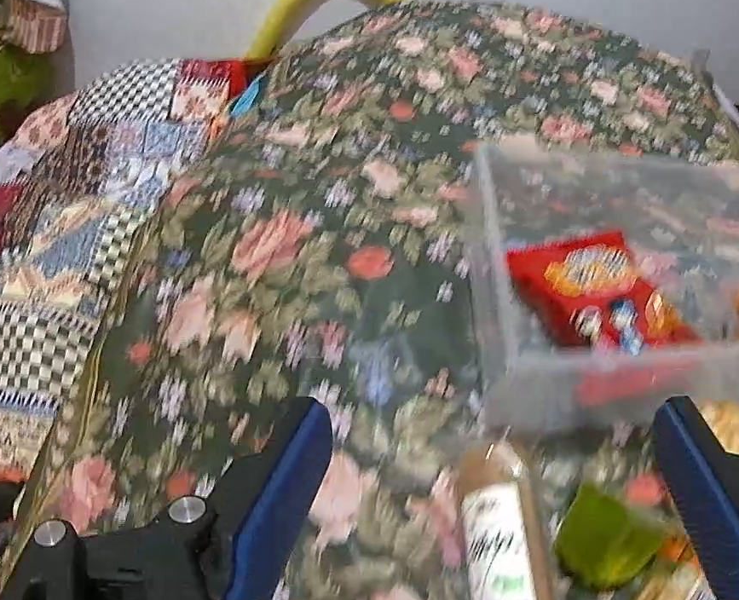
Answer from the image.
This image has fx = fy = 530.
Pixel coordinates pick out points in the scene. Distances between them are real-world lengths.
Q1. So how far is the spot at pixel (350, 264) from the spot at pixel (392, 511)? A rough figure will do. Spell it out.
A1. fifteen centimetres

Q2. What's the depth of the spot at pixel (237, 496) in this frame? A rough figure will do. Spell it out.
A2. eight centimetres

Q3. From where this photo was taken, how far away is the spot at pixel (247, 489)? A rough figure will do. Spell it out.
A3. eight centimetres

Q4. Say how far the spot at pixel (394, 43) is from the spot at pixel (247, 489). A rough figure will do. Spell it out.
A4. sixty-two centimetres

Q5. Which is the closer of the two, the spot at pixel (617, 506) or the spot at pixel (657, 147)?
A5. the spot at pixel (617, 506)

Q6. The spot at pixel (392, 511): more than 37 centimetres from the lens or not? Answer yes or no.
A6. no

